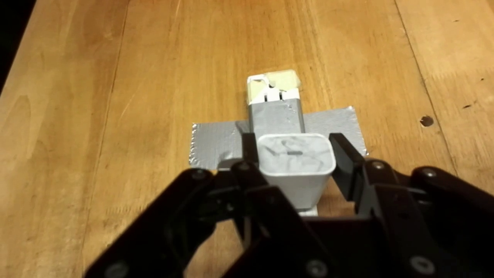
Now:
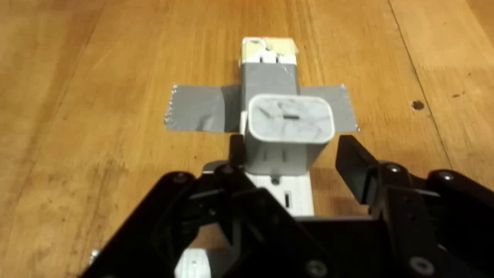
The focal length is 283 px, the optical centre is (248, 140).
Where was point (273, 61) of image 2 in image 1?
[277, 99]
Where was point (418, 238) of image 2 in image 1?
on the gripper
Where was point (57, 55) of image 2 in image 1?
[90, 105]
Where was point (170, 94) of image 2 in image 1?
[190, 134]
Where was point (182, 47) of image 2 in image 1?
[196, 83]
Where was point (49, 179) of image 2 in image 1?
[104, 225]
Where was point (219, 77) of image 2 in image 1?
[233, 110]
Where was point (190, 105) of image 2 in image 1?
[209, 143]
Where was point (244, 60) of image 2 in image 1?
[249, 101]
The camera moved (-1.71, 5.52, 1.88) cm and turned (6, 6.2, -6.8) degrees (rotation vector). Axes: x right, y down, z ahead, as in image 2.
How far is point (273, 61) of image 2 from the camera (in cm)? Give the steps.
In image 1: (277, 99)
Lens distortion: small
Without the rotation = (277, 99) rotated by (-6, -6.2, 6.8) degrees = (249, 131)
Parallax in y = 131 − 61 = 70 px
Pixels from centre = 131 − 140 = -9 px
Depth = (focal length × move down − pixels from centre × move ahead) / parallax = (283 × 5.52 − (-9) × 1.88) / 70 = (1562.16 − (-16.92)) / 70 = 1579.08 / 70 = 22.6 cm
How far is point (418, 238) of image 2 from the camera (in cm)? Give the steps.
In image 1: it moves with the camera, so can't triangulate
Depth by eye ≈ 7.3 cm
